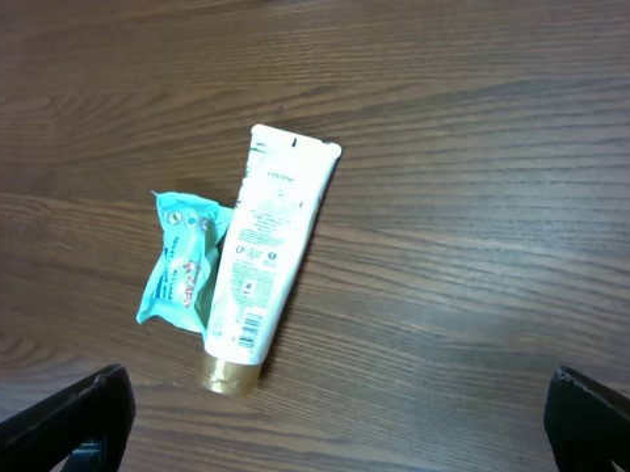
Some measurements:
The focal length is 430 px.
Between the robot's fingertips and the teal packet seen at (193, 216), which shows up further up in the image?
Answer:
The teal packet seen at (193, 216).
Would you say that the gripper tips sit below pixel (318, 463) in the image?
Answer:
No.
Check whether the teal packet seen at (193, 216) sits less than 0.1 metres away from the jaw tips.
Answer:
No.
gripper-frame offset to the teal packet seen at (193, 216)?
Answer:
Left by 0.127 metres, down by 0.069 metres and forward by 0.270 metres.
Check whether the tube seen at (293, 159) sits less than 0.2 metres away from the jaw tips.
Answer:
No.
